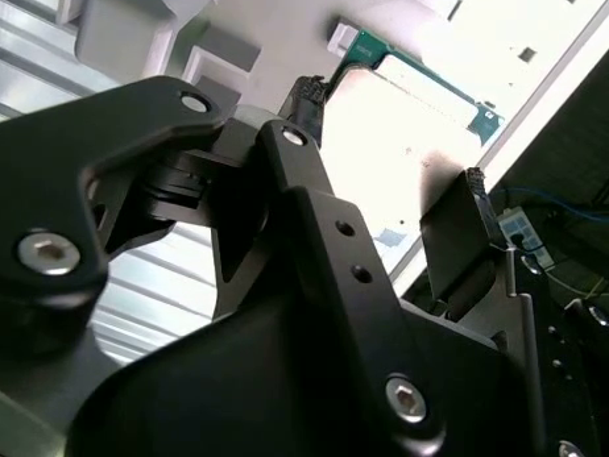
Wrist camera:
- Quick one: pixel (x=326, y=270) or pixel (x=502, y=78), which is farther out from the camera?
- Pixel (x=502, y=78)
- Kindly provide the distance between pixel (x=494, y=103) and pixel (x=587, y=103).
- 0.988 metres
- Depth-wise, pixel (x=494, y=103) or pixel (x=452, y=327): which comes first?
- Pixel (x=452, y=327)
- Range to pixel (x=259, y=236)?
- 0.102 metres
